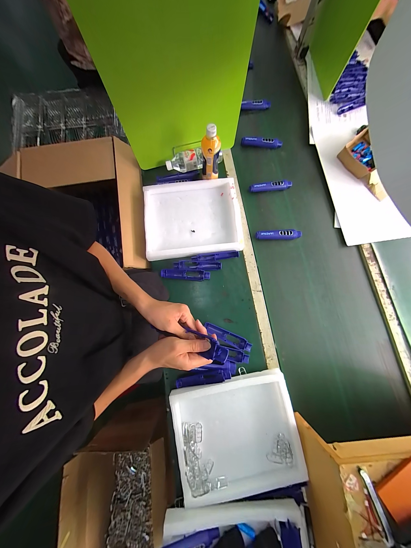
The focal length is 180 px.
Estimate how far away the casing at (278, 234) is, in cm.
67.6
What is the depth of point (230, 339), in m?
0.600
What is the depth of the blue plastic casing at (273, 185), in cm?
71.2
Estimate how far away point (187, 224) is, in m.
0.658
